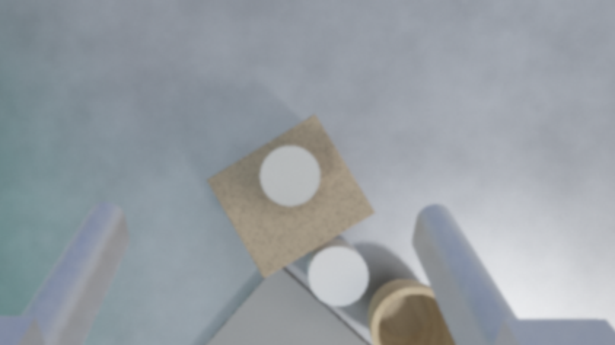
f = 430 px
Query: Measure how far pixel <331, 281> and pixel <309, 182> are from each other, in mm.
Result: 72 millimetres.
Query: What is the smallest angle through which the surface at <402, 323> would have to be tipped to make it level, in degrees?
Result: 0°.
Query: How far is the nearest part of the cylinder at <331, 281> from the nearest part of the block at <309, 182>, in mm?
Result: 8 millimetres.
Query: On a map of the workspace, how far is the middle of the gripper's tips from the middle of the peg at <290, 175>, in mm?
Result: 18 millimetres.
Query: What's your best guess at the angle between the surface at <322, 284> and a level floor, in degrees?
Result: 0°.
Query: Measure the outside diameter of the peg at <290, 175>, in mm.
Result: 28 millimetres.
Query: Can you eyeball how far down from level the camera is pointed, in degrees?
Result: 89°.
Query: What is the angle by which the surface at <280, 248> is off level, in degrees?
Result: 0°.
